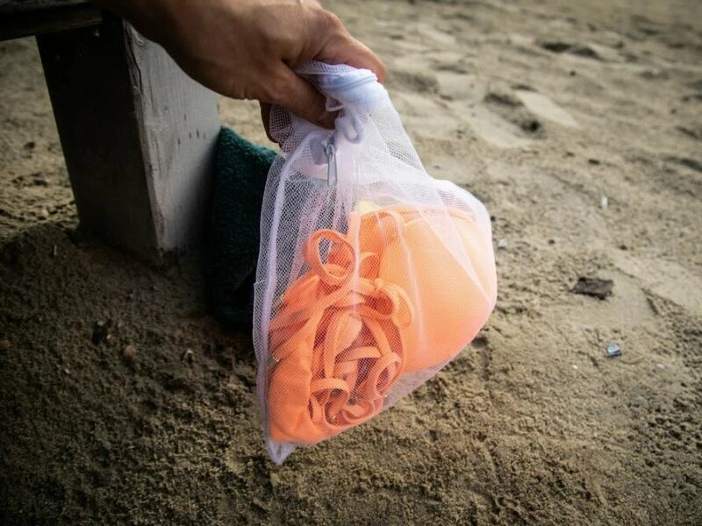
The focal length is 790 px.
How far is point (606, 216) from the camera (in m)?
1.302
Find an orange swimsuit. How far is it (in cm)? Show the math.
Location: (375, 316)
Endpoints: (269, 419), (471, 219)
Span in pixels = √((471 − 269)² + (419 − 219)²) = 284 px
Physical span ≈ 28.5 cm
Depth = focal length × physical span ÷ span in pixels = 790 × 28.5 ÷ 284 = 79.3 cm
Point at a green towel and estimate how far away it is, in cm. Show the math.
Location: (236, 227)
Endpoints: (229, 325), (241, 138)
Span in pixels = √((241 − 229)² + (325 − 138)²) = 187 px
Physical span ≈ 23.6 cm
Depth = focal length × physical span ÷ span in pixels = 790 × 23.6 ÷ 187 = 99.7 cm
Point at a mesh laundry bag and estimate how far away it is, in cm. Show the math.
Location: (359, 266)
Endpoints: (341, 430), (376, 80)
Span in pixels = √((376 − 341)² + (430 − 80)²) = 352 px
Physical span ≈ 35.7 cm
Depth = focal length × physical span ÷ span in pixels = 790 × 35.7 ÷ 352 = 80.1 cm
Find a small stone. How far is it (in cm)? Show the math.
Location: (593, 287)
Endpoints: (574, 286), (612, 288)
Span in pixels = √((612 − 574)² + (288 − 286)²) = 38 px
Physical span ≈ 5.5 cm
Depth = focal length × physical span ÷ span in pixels = 790 × 5.5 ÷ 38 = 114.3 cm
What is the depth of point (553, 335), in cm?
105.2
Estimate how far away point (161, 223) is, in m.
0.977
